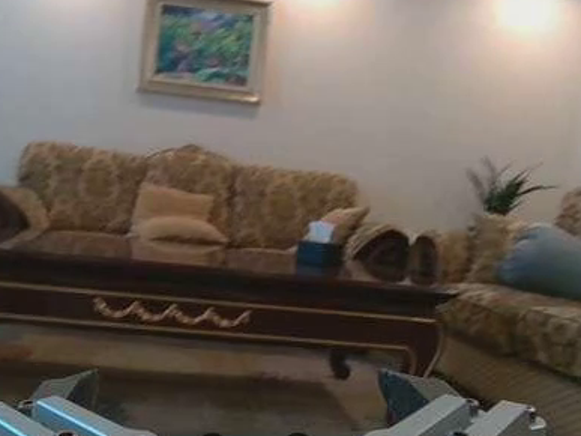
Between the spot at pixel (128, 289) and the spot at pixel (164, 104), the one lying at greater depth is the spot at pixel (164, 104).
In this photo, of the spot at pixel (551, 296) and the spot at pixel (404, 137), the more distant one is the spot at pixel (404, 137).
Between the spot at pixel (159, 343) and the spot at pixel (340, 305), the more distant from the lens is the spot at pixel (159, 343).
The spot at pixel (527, 302) has a depth from the camera of 7.4 ft.
Measured point to point, the spot at pixel (551, 296) and the spot at pixel (340, 305) are 3.6 ft apart.
In the real scene, the spot at pixel (527, 302) and the spot at pixel (404, 137) are separated by 7.0 ft, point to point.
